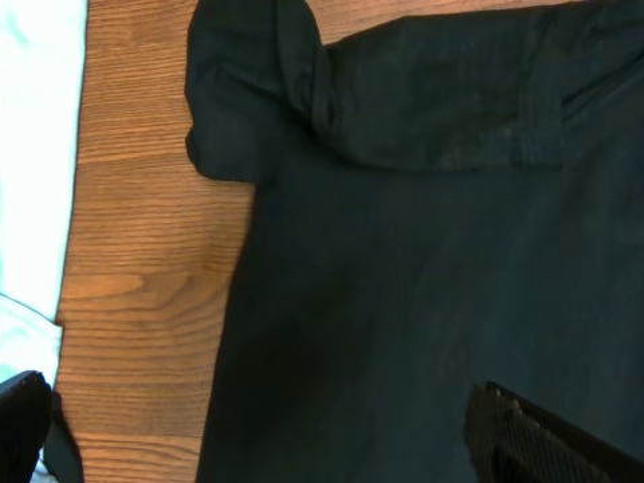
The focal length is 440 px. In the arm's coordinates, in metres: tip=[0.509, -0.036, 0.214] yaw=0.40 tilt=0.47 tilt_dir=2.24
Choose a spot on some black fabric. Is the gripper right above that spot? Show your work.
Black fabric: pixel (456, 145)
Spot straight below the gripper: (299, 289)
Gap right in the image ≈ 0.104 m
Gap up in the image ≈ 0.100 m
Image right, in the arm's axes = (cos(yaw), sin(yaw)) = (cos(0.40), sin(0.40)) = (0.921, 0.389)
Image up, in the arm's axes = (-sin(yaw), cos(yaw)) = (-0.389, 0.921)
Move = gap right * image right + gap up * image up = 0.104 * (0.921, 0.389) + 0.100 * (-0.389, 0.921) = (0.057, 0.133) m
Target = tip + move = (0.509, -0.036) + (0.057, 0.133) = (0.566, 0.097) m
Distance to move = sqrt(0.057^2 + 0.133^2) = 0.145 m
Lined up (within 0.02 m)? 0.145 >= 0.02, so no
